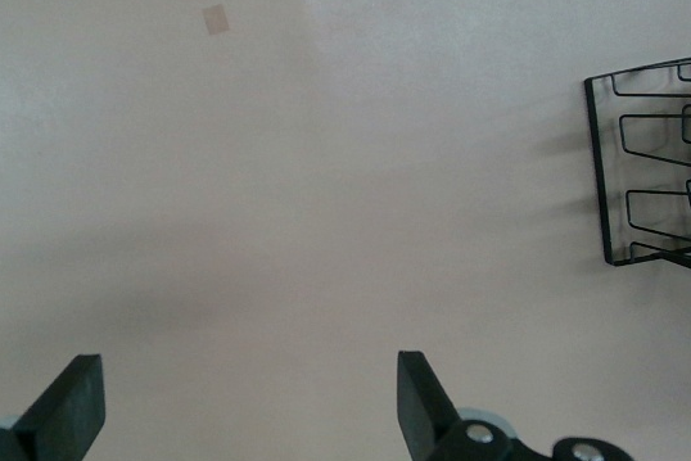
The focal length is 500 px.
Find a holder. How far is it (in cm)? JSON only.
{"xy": [601, 168], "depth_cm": 57.5}
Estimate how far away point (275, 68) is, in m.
0.558
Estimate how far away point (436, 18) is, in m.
0.554
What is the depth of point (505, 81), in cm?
56.4
